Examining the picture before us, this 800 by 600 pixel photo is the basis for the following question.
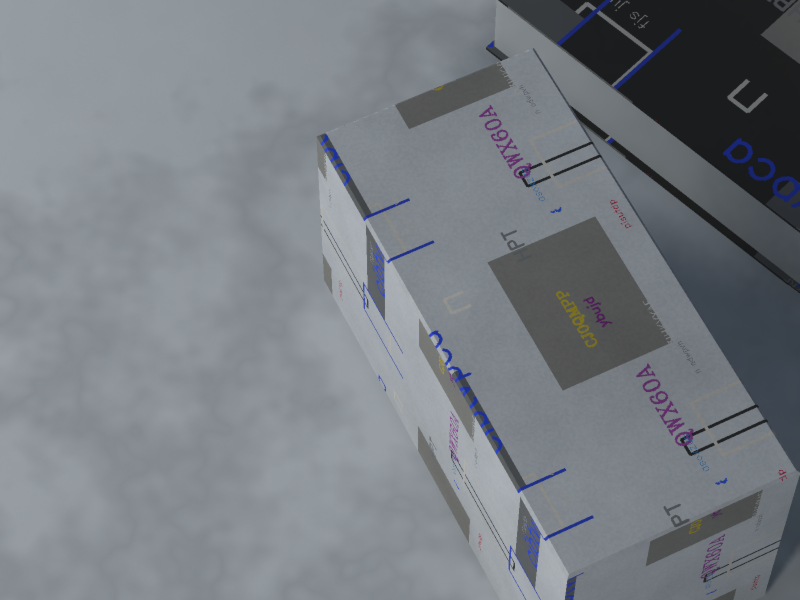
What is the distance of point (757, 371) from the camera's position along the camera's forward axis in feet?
2.373

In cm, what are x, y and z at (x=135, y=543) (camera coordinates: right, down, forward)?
(-6.9, 6.4, 69.8)

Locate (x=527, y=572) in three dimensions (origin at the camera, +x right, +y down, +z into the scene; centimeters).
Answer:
(3.1, 6.6, 64.8)

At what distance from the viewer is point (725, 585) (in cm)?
66.9

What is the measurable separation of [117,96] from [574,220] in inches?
6.67

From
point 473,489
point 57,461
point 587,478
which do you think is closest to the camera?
point 587,478

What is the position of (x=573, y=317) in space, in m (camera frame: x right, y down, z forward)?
(0.042, 0.004, 0.647)

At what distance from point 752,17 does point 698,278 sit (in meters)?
0.076

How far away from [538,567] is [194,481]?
0.115 metres

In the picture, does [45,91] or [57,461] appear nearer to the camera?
[57,461]

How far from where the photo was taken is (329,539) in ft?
2.293

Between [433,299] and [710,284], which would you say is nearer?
[433,299]

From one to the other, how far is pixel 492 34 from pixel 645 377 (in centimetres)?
17.3

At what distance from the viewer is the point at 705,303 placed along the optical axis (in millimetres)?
734

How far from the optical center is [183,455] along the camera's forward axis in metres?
0.711

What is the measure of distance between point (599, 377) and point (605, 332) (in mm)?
12

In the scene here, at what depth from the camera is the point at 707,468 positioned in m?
0.627

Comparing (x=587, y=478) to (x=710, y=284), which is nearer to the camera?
(x=587, y=478)

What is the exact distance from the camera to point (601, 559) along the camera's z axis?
0.615 meters

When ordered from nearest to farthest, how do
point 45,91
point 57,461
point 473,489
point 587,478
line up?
point 587,478 → point 473,489 → point 57,461 → point 45,91

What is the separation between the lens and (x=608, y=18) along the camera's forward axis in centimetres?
74.7

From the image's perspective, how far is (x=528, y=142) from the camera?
0.672 meters

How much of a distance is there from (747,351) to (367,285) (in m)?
0.112
